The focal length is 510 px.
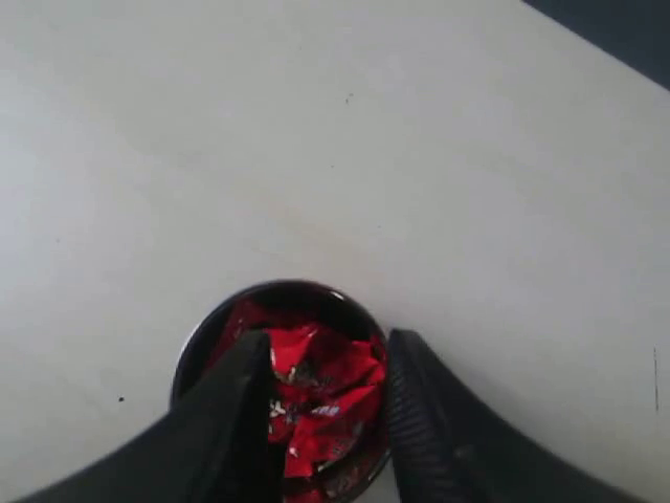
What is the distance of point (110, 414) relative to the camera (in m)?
0.213

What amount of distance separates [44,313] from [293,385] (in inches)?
5.07

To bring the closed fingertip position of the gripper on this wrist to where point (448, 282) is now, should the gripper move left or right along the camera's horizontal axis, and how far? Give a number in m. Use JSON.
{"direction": "right", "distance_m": 0.053}

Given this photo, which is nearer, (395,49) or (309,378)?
(309,378)

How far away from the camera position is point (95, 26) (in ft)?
0.824

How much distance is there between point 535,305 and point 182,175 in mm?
172

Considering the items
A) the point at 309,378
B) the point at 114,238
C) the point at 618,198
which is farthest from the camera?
the point at 618,198

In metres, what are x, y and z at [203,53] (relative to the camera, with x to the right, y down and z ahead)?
(-0.063, -0.085, 0.252)

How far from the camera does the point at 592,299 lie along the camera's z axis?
0.239 m

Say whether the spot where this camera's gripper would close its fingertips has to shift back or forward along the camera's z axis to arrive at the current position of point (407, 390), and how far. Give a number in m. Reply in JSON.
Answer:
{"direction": "back", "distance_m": 0.024}

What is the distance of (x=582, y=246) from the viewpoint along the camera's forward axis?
24.4 cm

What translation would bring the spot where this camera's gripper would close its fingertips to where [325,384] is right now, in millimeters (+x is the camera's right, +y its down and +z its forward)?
(-2, 15, 37)

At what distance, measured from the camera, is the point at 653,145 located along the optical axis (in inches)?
10.19

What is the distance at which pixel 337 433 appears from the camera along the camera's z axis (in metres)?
0.156

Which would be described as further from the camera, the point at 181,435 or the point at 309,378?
the point at 309,378

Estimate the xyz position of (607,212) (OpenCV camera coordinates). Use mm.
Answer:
(131, -8, 249)

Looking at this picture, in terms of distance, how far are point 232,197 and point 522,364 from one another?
0.150 m

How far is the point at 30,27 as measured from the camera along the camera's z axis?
0.815ft

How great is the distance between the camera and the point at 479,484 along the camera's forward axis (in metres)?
0.062

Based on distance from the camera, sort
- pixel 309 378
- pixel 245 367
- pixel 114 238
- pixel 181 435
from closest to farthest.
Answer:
pixel 181 435
pixel 245 367
pixel 309 378
pixel 114 238

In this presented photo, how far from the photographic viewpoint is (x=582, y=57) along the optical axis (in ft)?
0.877

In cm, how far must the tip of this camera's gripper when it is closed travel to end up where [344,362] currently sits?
4.2

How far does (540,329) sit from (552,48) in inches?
5.63

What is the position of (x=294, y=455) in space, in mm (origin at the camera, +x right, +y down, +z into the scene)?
(-12, 68, 156)

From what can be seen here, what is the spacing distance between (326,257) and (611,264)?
13.4 cm

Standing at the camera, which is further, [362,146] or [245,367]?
[362,146]

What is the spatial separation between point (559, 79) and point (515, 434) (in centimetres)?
23.1
